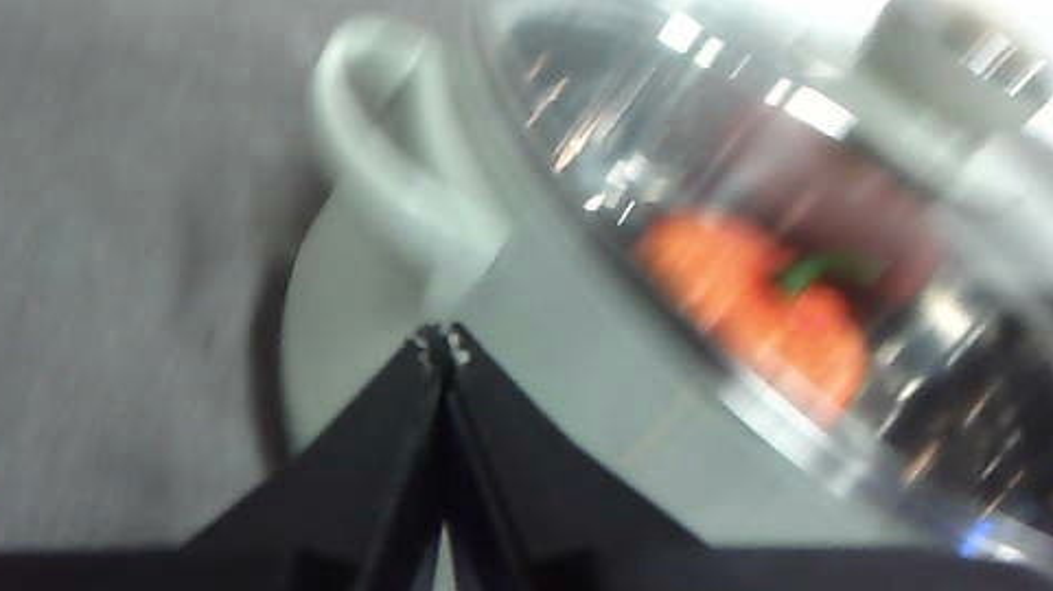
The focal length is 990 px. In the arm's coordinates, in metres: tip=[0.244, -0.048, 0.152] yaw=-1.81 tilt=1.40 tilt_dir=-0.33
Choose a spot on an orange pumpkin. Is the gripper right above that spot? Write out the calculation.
Orange pumpkin: pixel (754, 298)
Where the gripper would land: below the image
Error right in the image ≈ 0.128 m
Error up in the image ≈ 0.131 m
Image right, in the arm's axes = (cos(yaw), sin(yaw)) = (cos(-1.81), sin(-1.81)) = (-0.237, -0.972)
Image up, in the arm's axes = (-sin(yaw), cos(yaw)) = (0.972, -0.237)
Move = error right · image right + error up · image up = 0.128 · (-0.237, -0.972) + 0.131 · (0.972, -0.237) = (0.097, -0.155) m
Goal = tip + move = (0.244, -0.048) + (0.097, -0.155) = (0.341, -0.203) m
Length of the move = √(0.097² + (-0.155)²) = 0.183 m
Lined up (within 0.02 m)? 0.183 ≥ 0.02, so no
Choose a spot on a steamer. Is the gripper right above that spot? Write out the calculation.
Steamer: pixel (447, 290)
Where the gripper would land: below the image
Error right in the image ≈ 0.023 m
Error up in the image ≈ 0.074 m
Image right, in the arm's axes = (cos(yaw), sin(yaw)) = (cos(-1.81), sin(-1.81)) = (-0.237, -0.972)
Image up, in the arm's axes = (-sin(yaw), cos(yaw)) = (0.972, -0.237)
Move = error right · image right + error up · image up = 0.023 · (-0.237, -0.972) + 0.074 · (0.972, -0.237) = (0.066, -0.040) m
Goal = tip + move = (0.244, -0.048) + (0.066, -0.040) = (0.310, -0.088) m
Length of the move = √(0.066² + (-0.040)²) = 0.077 m
Lined up (within 0.02 m)? 0.077 ≥ 0.02, so no
